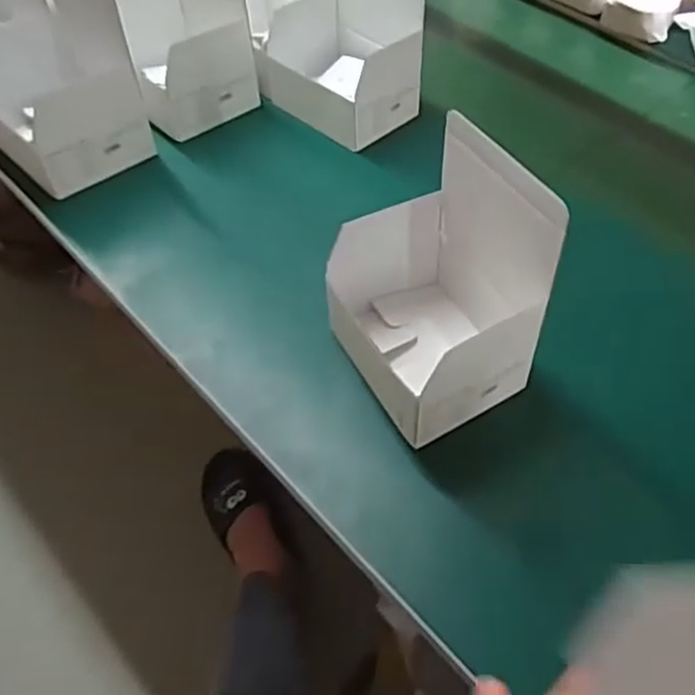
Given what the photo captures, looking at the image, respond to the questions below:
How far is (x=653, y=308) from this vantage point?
778mm

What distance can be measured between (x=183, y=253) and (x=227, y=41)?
247 mm

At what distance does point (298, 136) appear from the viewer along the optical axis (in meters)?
0.798

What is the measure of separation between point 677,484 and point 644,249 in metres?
0.277

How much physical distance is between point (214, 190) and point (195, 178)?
0.028 metres

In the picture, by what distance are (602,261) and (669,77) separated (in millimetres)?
407

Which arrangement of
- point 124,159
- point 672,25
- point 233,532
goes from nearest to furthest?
point 124,159
point 672,25
point 233,532

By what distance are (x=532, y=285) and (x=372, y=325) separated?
0.520 ft

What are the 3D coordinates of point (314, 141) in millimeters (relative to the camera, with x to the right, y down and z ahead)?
(-36, -244, 793)

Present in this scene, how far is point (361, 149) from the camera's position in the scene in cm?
78.6

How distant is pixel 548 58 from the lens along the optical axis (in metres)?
1.142

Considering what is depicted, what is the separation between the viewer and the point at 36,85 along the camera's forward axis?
0.780m

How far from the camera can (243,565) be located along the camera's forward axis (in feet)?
3.936

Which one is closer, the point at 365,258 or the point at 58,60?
the point at 365,258

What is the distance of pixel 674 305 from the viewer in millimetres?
762

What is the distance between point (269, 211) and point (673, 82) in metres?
0.695

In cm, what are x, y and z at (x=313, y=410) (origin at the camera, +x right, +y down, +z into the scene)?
(-2.5, 5.0, 60.0)

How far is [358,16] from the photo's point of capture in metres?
0.792

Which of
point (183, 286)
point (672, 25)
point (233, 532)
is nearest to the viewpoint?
point (183, 286)

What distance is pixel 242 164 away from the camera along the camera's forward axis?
2.555 feet

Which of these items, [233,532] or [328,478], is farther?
[233,532]

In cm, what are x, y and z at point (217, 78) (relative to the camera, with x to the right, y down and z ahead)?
(-14.3, -30.6, 77.1)

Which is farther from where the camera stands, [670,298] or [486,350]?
[670,298]
